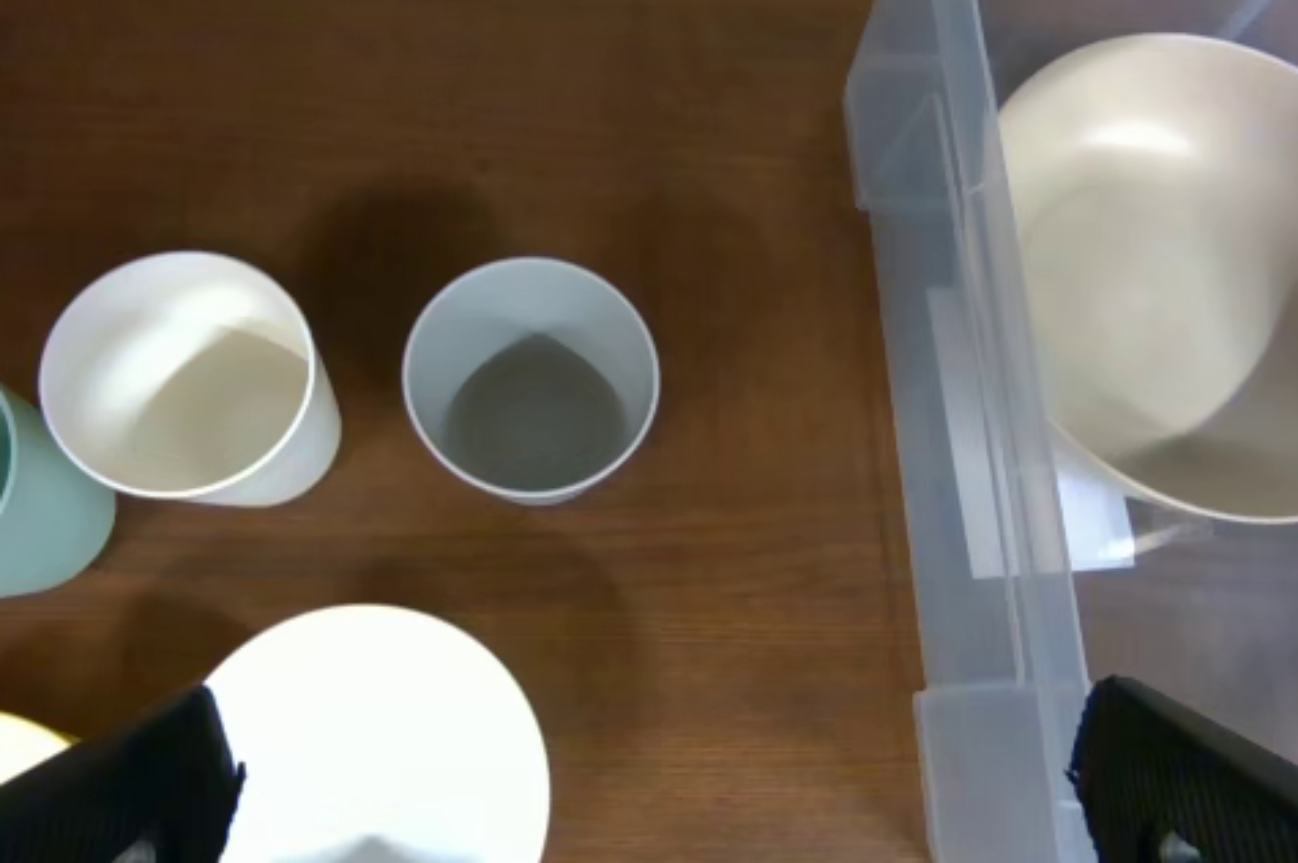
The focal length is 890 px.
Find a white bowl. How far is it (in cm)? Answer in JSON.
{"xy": [1247, 288], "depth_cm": 37.7}
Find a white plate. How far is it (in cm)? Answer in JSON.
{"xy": [378, 716], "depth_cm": 31.0}
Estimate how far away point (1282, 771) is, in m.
0.07
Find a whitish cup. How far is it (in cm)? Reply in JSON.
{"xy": [189, 411], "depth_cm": 32.6}
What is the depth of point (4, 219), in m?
0.35
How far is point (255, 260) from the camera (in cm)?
36.0
